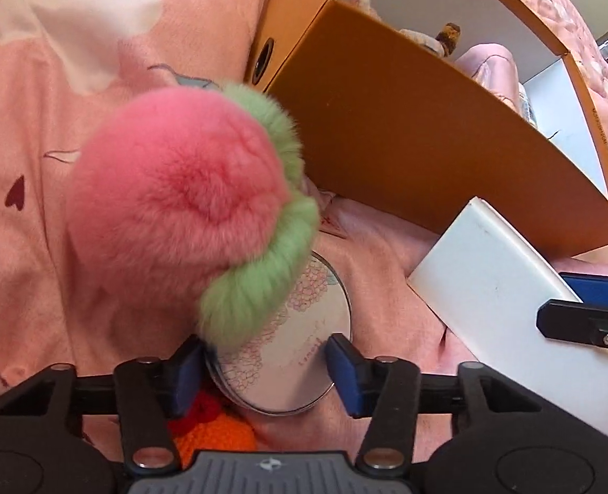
- Does the photo show an orange box?
= Yes.
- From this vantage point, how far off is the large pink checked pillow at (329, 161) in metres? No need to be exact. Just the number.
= Large pink checked pillow not found.
- Say the depth of the spot at (46, 79). I need it in metres. No need to be exact. Just the number.
= 0.14
- Check which of the spot at (31, 130) and the white carton at (505, 299) is farther from the camera.
= white carton at (505, 299)
